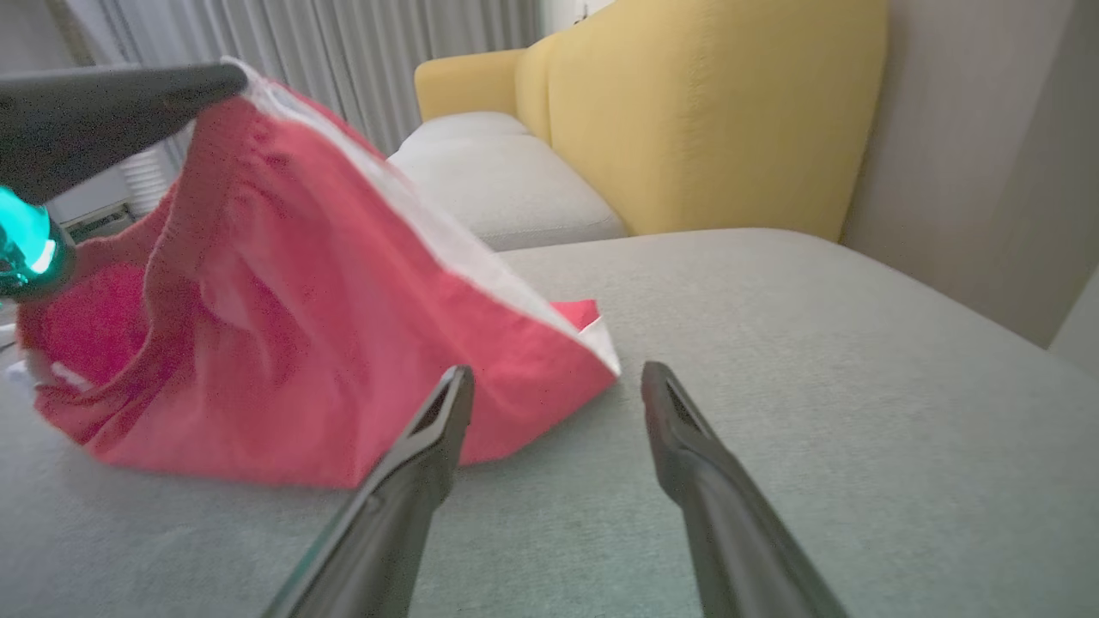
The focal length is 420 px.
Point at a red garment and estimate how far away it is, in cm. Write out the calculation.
Pixel: (264, 320)
Edge pixels: (220, 476), (418, 203)
Span in pixels = sqrt((418 - 220)**2 + (476 - 203)**2) = 337 px
Actual span ~ 16.2 cm
Depth = focal length * actual span / span in pixels = 420 * 16.2 / 337 = 20.2 cm
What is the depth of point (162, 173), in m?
2.640
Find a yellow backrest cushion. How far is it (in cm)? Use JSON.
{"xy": [715, 91], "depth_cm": 53.8}
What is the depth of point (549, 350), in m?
0.198
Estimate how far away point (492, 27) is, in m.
3.114
